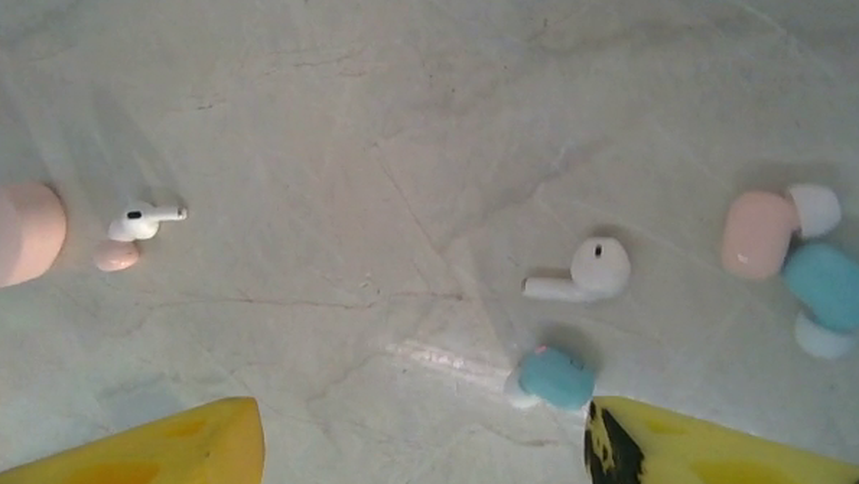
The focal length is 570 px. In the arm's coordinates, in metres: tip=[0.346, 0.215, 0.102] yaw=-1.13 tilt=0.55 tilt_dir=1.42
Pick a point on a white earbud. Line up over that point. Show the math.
White earbud: at (601, 268)
Where the gripper would land: (553, 285)
Error right in the image ≈ 0.015 m
Error up in the image ≈ 0.007 m
Image right, in the arm's axes = (cos(yaw), sin(yaw)) = (cos(-1.13), sin(-1.13)) = (0.427, -0.904)
Image up, in the arm's axes = (-sin(yaw), cos(yaw)) = (0.904, 0.427)
Move = error right × image right + error up × image up = 0.015 × (0.427, -0.904) + 0.007 × (0.904, 0.427) = (0.013, -0.011) m
Target = tip + move = (0.346, 0.215) + (0.013, -0.011) = (0.359, 0.204) m
Length of the move = √(0.013² + (-0.011)²) = 0.017 m
Lined up before moving (within 0.02 m)? 0.017 < 0.02, so yes
